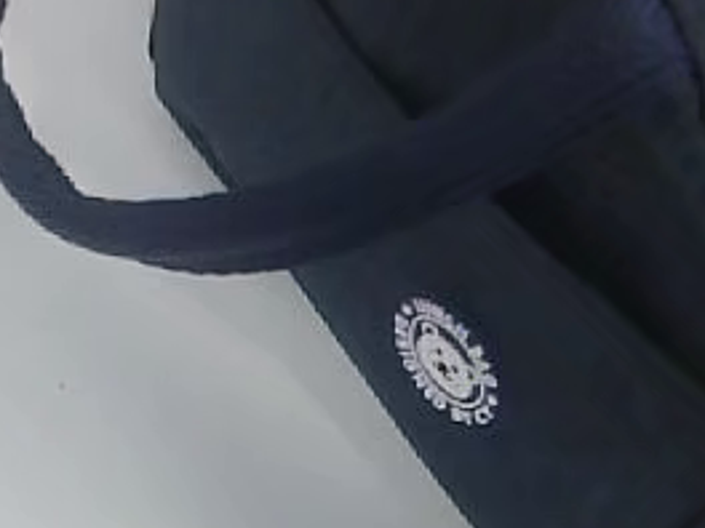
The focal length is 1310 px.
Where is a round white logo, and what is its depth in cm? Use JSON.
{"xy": [441, 353], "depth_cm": 25.0}
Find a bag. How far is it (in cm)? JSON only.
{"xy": [644, 110], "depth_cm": 15.6}
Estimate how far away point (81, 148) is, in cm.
35.5
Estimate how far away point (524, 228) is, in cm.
20.3
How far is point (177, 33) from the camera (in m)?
0.298
